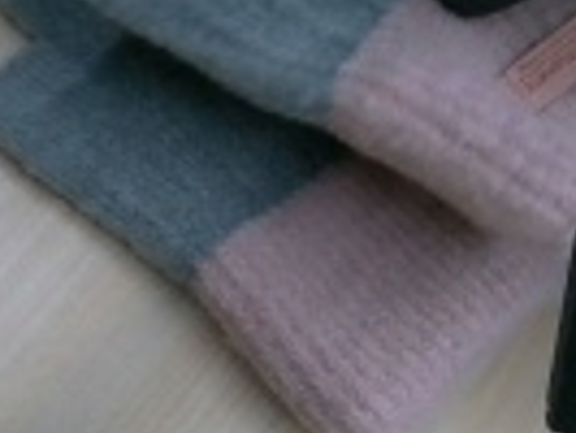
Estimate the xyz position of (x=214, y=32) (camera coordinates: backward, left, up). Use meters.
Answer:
(-0.182, 0.015, 0.035)

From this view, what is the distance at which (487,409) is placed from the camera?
216 mm

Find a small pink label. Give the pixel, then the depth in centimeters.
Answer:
(573, 49), 18.6 centimeters

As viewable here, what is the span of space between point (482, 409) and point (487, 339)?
0.023 m

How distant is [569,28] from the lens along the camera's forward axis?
0.613ft

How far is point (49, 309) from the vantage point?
19.0 centimetres

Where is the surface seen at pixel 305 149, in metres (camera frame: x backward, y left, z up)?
(-0.216, -0.003, 0.015)

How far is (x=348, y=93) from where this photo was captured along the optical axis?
0.578ft

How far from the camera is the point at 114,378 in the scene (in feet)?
0.615

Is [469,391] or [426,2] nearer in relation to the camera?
[426,2]

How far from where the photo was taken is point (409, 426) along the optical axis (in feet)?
0.616

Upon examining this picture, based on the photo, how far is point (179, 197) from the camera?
19.9 centimetres

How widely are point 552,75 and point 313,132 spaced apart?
57 mm

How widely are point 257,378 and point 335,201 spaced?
42 millimetres

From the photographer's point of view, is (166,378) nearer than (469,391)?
Yes

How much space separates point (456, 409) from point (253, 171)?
0.069 meters

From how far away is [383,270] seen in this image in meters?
0.202
